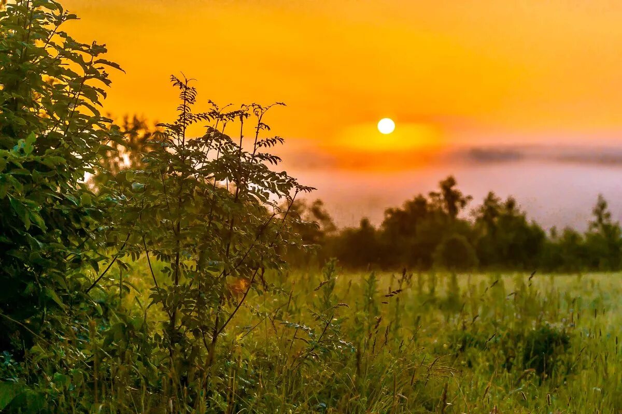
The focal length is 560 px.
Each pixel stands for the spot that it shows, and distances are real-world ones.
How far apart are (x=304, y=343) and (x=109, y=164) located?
579cm

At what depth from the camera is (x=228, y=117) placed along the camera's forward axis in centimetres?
337

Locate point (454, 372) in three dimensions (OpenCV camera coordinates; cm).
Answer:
(118, 136, 459)

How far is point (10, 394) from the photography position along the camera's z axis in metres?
2.79

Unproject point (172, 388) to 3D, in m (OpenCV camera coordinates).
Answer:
(-0.82, 1.09, 3.33)

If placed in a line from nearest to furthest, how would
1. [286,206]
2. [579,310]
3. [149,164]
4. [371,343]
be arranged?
[149,164]
[286,206]
[371,343]
[579,310]

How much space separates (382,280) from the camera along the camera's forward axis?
8.53 m

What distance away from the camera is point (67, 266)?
353 centimetres

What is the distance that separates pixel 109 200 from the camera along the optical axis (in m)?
3.53

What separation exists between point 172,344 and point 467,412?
6.51 ft

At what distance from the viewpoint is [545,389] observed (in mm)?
5039

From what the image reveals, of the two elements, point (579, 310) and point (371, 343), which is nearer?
point (371, 343)

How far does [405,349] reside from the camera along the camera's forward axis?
4672 mm

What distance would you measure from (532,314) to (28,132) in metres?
5.91

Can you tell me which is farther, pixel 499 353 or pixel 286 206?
pixel 499 353

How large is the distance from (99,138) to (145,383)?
157cm

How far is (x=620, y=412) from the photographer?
4.47 metres

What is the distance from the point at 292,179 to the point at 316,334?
5.04 ft

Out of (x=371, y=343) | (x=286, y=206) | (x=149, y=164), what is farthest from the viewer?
(x=371, y=343)

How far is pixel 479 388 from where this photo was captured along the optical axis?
4777mm

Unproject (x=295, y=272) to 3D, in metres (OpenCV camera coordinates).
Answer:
(-0.21, 0.91, 7.78)

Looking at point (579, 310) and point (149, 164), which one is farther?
point (579, 310)

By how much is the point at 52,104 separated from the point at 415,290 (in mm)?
5698
